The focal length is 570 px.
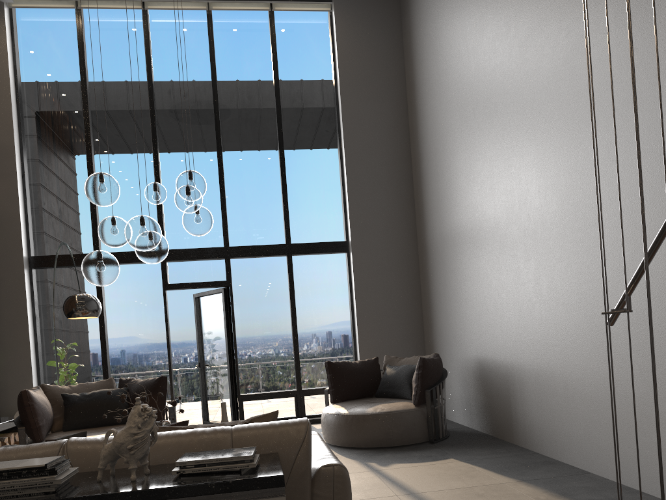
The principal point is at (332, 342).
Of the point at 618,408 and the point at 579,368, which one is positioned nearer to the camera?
the point at 618,408

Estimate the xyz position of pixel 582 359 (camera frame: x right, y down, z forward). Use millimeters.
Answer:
(1873, 127, 4274)

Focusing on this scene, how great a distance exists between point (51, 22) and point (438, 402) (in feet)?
23.3

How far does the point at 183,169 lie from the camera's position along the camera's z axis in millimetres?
7865

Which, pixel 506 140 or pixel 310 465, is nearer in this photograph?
pixel 310 465

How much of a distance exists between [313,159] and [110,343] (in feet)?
12.5

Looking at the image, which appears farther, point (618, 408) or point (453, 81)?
point (453, 81)

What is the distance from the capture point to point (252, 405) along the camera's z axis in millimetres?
7967

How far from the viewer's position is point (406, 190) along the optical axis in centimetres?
804

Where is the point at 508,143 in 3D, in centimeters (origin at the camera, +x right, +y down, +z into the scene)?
(160, -181, 517)

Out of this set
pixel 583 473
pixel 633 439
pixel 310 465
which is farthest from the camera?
pixel 583 473

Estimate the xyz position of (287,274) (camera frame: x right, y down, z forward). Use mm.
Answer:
(-639, -965, 8042)

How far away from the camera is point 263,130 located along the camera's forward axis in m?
8.03

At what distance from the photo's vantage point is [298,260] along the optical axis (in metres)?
8.09

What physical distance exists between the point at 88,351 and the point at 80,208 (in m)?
1.93

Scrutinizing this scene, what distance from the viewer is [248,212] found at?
7.99 meters

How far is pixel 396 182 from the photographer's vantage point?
8024mm

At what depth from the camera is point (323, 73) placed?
26.7 ft

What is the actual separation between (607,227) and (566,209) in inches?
20.9

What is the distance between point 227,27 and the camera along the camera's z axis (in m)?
7.96

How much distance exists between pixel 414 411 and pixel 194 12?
248 inches

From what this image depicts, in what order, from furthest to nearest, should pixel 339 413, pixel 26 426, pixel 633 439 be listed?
pixel 339 413 → pixel 26 426 → pixel 633 439

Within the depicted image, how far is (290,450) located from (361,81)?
699 cm
